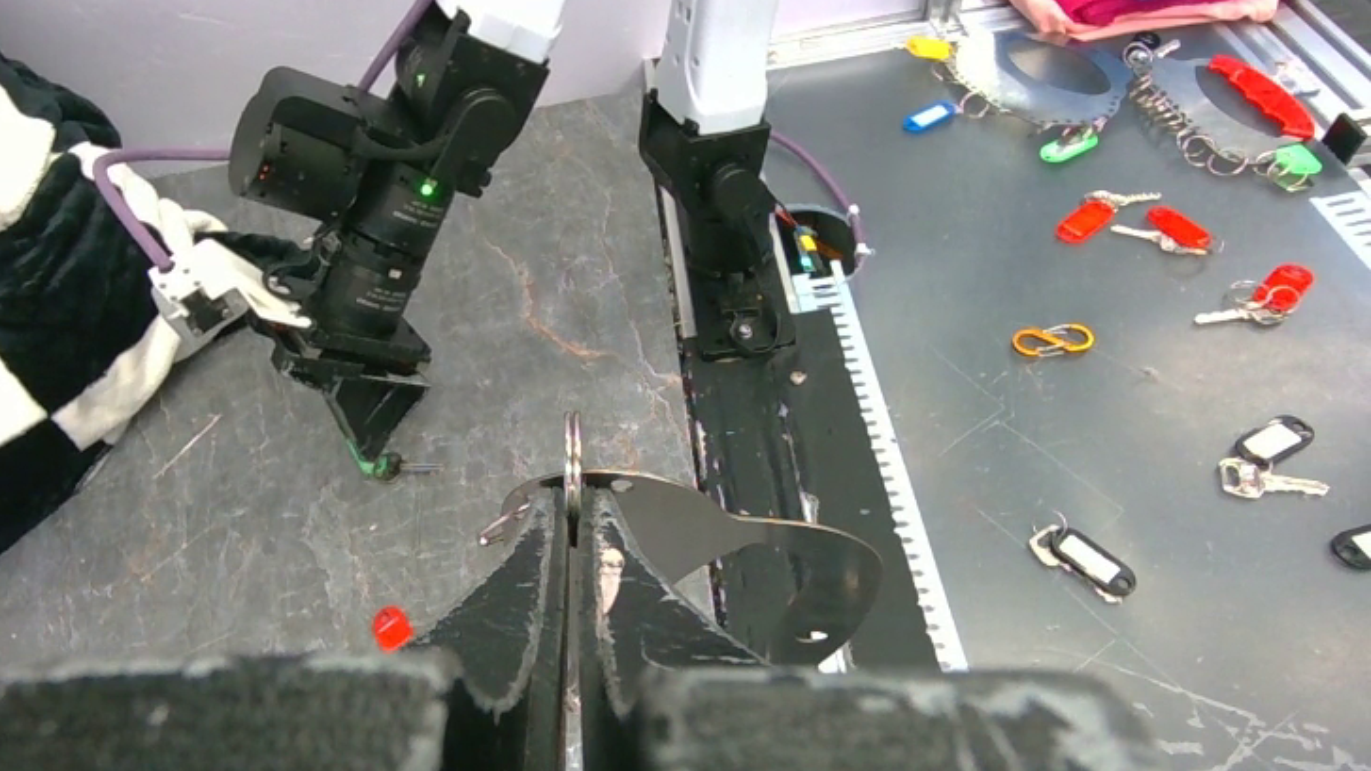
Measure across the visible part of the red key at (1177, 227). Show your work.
Real span ≈ 4.8 cm
Edge pixels: (1150, 209), (1208, 248)
Span in the image = √((1208 - 1150)² + (248 - 209)²) = 70 px
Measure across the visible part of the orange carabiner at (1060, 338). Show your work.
Real span ≈ 5.3 cm
Edge pixels: (1013, 345), (1092, 335)
Span in the image = √((1092 - 1013)² + (345 - 335)²) = 80 px
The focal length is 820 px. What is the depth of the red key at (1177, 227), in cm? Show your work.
Depth = focal length · real span / span in the image = 820 · 4.8 / 70 = 56.2 cm
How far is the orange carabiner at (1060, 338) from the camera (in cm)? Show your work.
Depth = focal length · real span / span in the image = 820 · 5.3 / 80 = 54.3 cm
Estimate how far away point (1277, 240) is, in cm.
57.4
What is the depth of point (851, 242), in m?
0.639
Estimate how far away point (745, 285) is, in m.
0.615
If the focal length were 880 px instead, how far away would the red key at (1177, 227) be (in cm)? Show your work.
Depth = focal length · real span / span in the image = 880 · 4.8 / 70 = 60.3 cm
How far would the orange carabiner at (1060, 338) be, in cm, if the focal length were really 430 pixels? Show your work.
Depth = focal length · real span / span in the image = 430 · 5.3 / 80 = 28.5 cm
